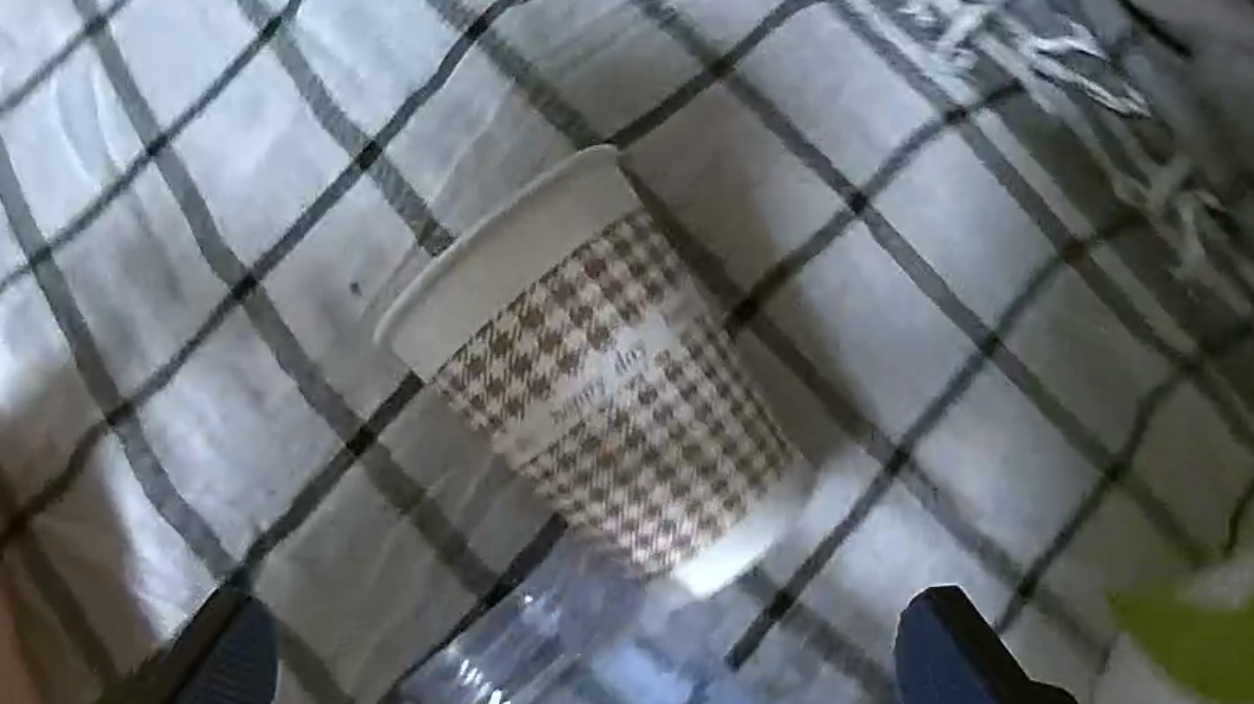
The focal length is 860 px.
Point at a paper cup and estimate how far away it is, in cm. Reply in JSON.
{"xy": [560, 326], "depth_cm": 17.4}
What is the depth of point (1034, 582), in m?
0.23
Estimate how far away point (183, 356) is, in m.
0.23
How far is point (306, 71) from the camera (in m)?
0.25
